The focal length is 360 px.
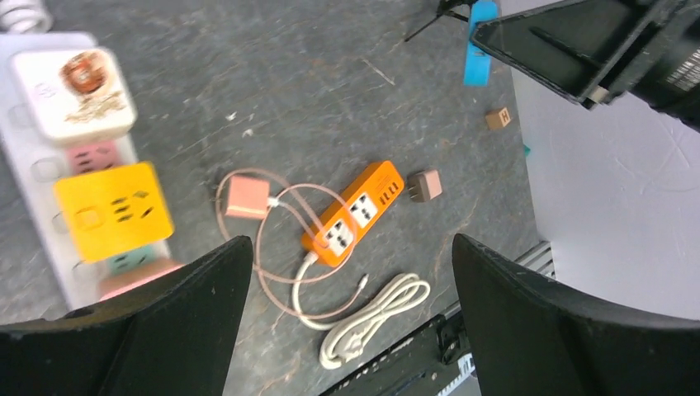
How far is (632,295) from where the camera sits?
0.709 metres

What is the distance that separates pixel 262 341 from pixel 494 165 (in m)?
0.523

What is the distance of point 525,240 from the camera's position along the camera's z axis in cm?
75.4

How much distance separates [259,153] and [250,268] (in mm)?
278

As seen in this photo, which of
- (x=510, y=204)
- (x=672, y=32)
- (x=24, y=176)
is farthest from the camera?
(x=510, y=204)

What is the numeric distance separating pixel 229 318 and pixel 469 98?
0.620 metres

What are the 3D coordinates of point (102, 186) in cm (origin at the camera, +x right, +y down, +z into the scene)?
(-17.4, -0.8, 24.3)

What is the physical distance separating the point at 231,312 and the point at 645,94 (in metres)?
0.285

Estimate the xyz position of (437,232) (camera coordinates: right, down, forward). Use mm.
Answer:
(134, 54, 585)

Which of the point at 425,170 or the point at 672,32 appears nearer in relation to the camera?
the point at 672,32

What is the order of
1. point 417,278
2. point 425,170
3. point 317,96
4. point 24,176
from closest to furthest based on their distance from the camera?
point 24,176, point 317,96, point 417,278, point 425,170

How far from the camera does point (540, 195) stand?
79.8 cm

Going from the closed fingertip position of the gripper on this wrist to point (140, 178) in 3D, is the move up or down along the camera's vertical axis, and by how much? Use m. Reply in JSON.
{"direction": "up", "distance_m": 0.033}

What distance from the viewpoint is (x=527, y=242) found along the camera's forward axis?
0.757 m

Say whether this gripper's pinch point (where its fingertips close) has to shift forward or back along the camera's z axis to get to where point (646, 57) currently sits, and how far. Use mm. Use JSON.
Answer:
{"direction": "forward", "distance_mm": 56}

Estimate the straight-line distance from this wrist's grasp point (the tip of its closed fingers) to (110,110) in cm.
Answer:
21.2

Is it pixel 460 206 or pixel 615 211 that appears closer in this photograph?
pixel 460 206

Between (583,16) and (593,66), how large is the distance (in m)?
0.030

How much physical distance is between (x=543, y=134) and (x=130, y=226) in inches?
30.47

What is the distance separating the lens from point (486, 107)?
677 mm

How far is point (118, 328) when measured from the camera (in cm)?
6.5

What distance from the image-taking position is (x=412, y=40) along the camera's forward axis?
0.560 meters

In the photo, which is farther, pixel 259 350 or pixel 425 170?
pixel 425 170

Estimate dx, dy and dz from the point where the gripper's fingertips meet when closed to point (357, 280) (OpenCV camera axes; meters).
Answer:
(0.005, 0.091, 0.334)

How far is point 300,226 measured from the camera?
1.424 feet

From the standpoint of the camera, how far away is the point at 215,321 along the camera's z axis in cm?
11.0

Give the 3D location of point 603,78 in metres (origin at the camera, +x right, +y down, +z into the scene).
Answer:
(0.156, -0.076, 0.223)
